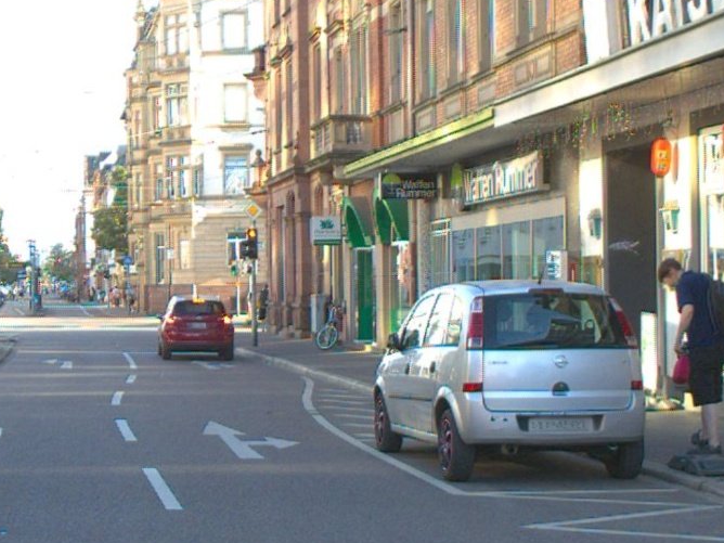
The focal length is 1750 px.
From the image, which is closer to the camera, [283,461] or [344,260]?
[283,461]

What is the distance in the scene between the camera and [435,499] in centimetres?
1332

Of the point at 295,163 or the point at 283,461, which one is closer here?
the point at 283,461

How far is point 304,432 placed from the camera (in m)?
19.3

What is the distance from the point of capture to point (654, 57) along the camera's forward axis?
19.0 metres

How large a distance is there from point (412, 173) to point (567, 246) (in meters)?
8.84

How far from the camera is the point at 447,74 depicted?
113 ft

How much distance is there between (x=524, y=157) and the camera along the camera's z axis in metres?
27.7

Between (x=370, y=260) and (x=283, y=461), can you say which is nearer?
(x=283, y=461)

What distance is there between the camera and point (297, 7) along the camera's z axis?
5158 centimetres

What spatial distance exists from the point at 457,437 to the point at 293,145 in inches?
1515

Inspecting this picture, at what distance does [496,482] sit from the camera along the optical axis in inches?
572

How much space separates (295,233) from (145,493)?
4104cm

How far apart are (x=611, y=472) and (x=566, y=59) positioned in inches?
468

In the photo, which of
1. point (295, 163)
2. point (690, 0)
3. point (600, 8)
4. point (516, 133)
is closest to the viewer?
point (690, 0)

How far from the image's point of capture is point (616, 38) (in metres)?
21.5

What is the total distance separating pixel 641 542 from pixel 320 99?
3994cm

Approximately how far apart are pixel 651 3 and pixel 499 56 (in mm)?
9894

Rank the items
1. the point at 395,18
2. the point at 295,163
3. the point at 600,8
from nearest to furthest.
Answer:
the point at 600,8
the point at 395,18
the point at 295,163

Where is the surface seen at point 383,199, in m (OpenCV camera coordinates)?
(0.44, -1.52, 39.47)

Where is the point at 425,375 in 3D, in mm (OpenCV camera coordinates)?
(558, 897, 15987)

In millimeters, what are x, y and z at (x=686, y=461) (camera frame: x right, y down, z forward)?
(2733, 1539, 15306)

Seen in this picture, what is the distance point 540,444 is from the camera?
49.5ft
